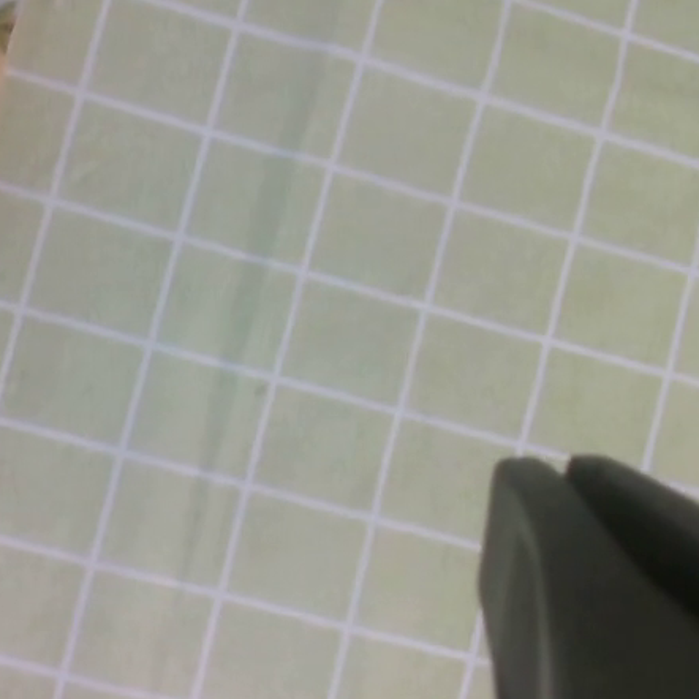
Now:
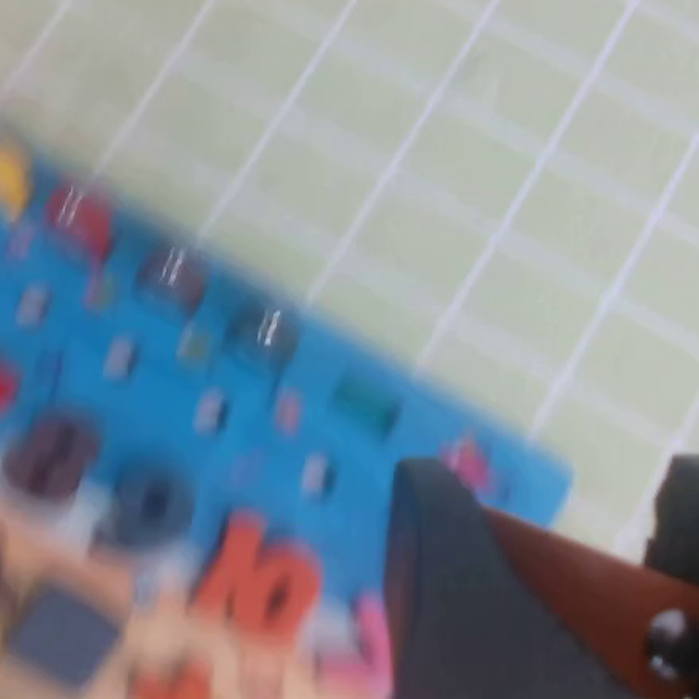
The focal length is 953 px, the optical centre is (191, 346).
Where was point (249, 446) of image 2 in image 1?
out of view
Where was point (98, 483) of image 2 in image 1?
out of view
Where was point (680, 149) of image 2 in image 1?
out of view
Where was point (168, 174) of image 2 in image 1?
out of view
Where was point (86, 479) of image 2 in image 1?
out of view
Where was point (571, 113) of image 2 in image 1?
out of view
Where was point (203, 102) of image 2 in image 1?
out of view
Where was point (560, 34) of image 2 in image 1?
out of view
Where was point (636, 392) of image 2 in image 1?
out of view
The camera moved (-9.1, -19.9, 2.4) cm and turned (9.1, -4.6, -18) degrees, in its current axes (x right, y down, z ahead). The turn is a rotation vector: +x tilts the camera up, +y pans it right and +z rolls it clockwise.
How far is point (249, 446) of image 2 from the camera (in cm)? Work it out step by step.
Match in image 1: out of view, so can't triangulate
Depth by eye ~ 34.7 cm
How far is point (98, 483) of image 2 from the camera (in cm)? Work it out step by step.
Match in image 1: out of view, so can't triangulate
Depth by eye ~ 34.2 cm
